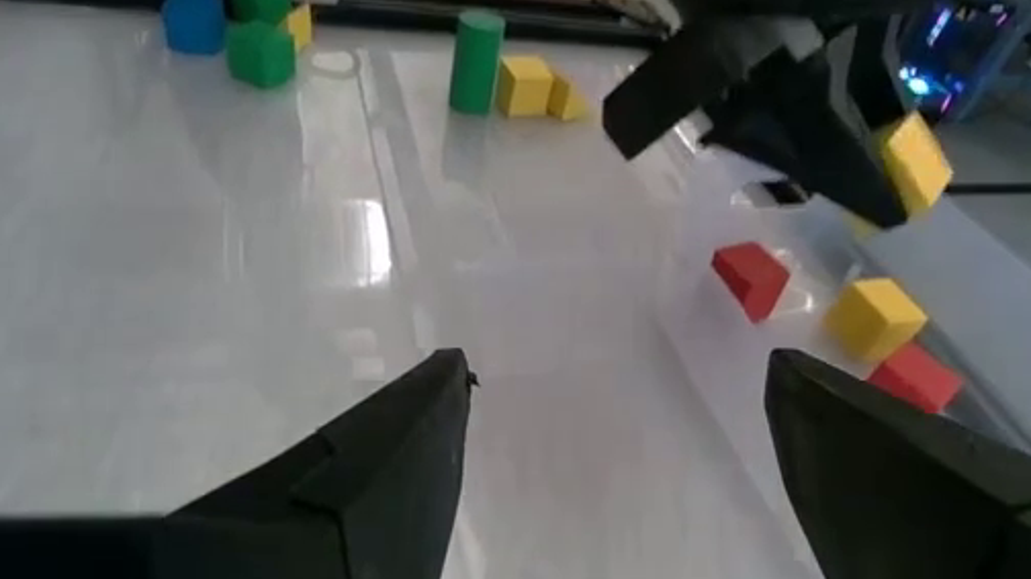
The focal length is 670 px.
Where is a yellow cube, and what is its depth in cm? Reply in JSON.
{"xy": [872, 322], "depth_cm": 34.1}
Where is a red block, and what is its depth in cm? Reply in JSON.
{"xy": [755, 275], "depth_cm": 33.7}
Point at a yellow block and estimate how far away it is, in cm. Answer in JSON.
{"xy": [522, 91], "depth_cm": 47.1}
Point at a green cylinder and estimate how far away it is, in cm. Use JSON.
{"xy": [477, 48], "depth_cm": 44.2}
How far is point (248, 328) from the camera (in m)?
0.292
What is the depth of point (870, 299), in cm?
34.2
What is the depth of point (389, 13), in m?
0.535
